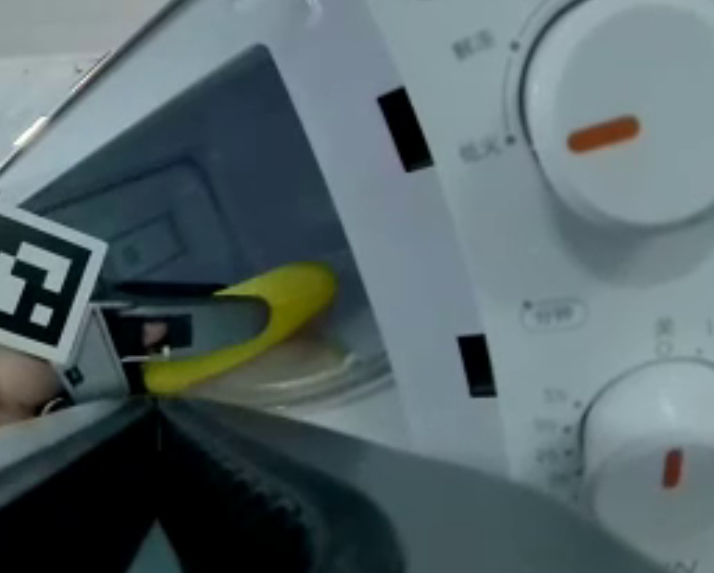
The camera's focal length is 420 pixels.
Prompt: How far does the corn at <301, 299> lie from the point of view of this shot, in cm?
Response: 29.6

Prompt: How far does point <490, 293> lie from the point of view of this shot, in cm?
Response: 10.6

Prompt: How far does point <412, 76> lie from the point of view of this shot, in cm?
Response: 8.6

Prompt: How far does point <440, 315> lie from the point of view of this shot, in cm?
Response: 14.4

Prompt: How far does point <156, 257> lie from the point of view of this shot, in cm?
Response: 41.9

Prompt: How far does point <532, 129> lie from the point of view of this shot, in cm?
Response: 8.2

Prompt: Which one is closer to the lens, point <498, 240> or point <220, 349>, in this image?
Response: point <498, 240>

